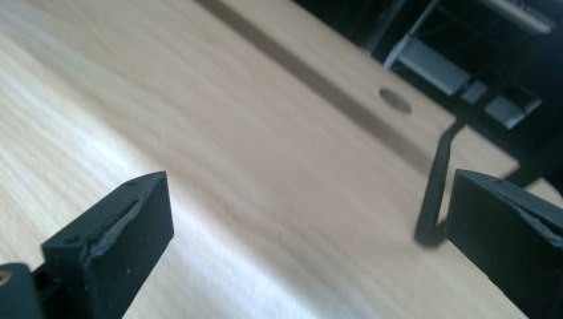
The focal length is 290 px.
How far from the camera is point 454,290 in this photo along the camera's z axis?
228 millimetres

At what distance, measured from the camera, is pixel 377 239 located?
0.23 m

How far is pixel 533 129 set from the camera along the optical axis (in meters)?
1.07

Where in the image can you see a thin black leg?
[436, 193]
